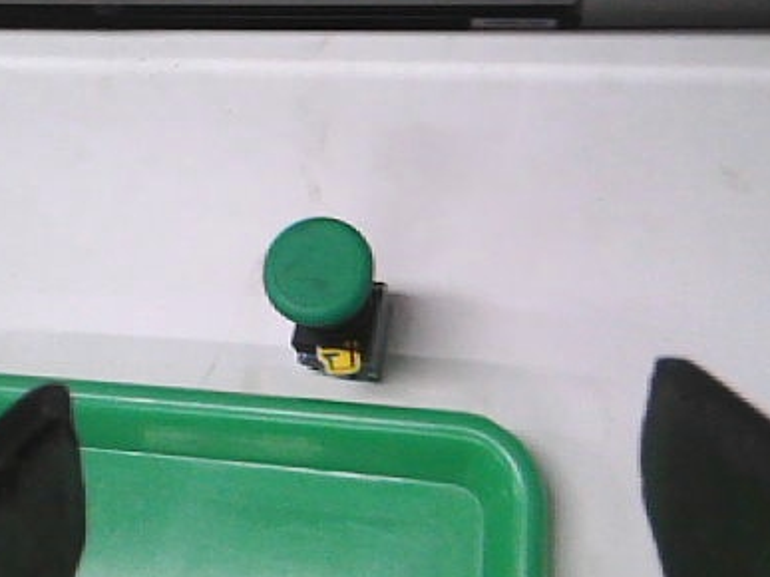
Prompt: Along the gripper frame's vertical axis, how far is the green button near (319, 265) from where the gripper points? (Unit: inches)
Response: down: 2.6 inches

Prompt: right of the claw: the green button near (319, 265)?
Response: no

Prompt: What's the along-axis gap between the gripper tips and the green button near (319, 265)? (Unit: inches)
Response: 7.5 inches

